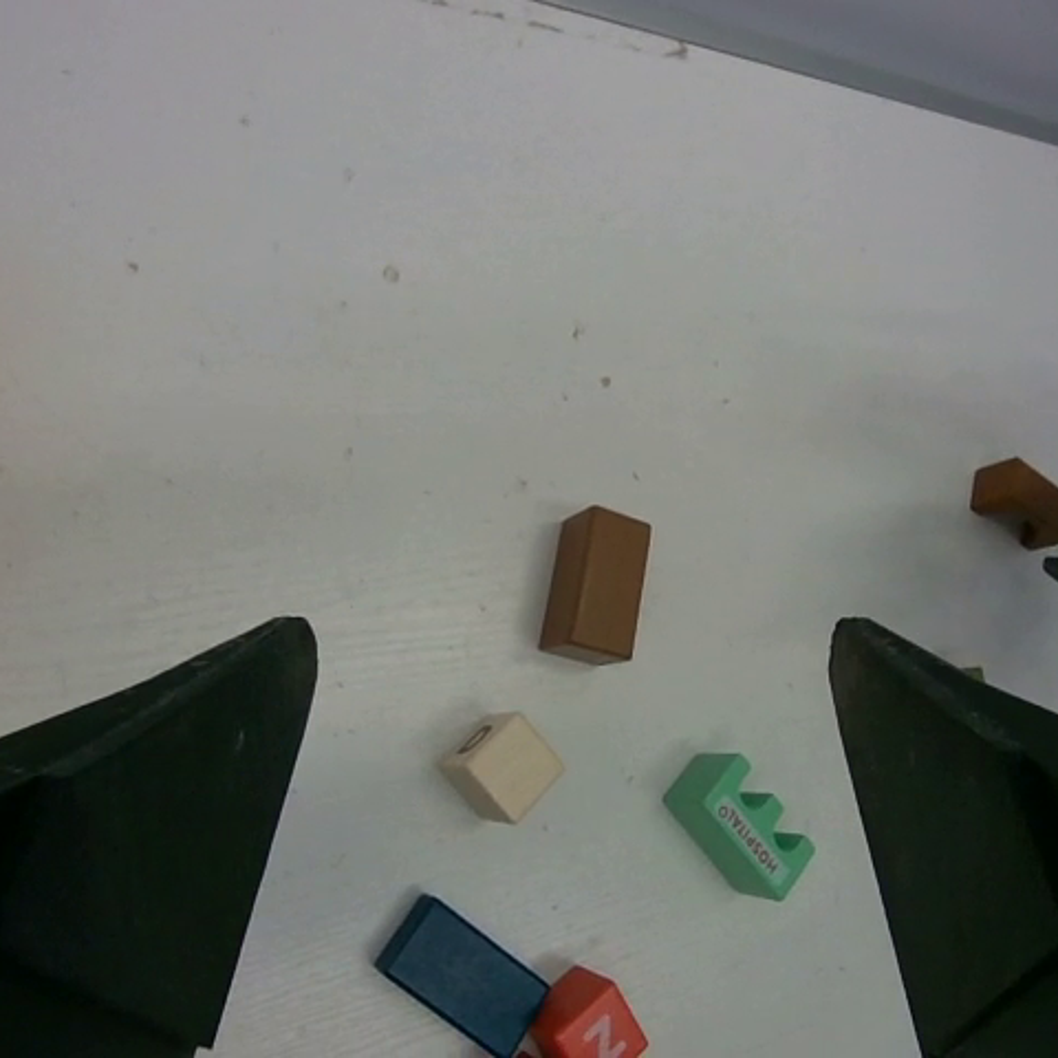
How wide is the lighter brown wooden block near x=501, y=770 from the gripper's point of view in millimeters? 36 mm
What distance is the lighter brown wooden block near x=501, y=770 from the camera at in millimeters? 319 mm
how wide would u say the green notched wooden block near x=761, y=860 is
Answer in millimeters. 39 mm
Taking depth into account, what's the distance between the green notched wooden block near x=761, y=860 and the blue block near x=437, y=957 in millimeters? 139 mm
